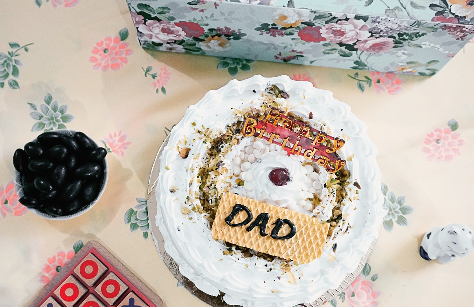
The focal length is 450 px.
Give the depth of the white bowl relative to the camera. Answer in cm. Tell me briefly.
The distance from the camera to the white bowl is 40.8 cm.
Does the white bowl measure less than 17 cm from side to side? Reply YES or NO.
YES.
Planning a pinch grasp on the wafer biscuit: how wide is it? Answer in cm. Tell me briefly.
The real width of the wafer biscuit is roughly 3.8 cm.
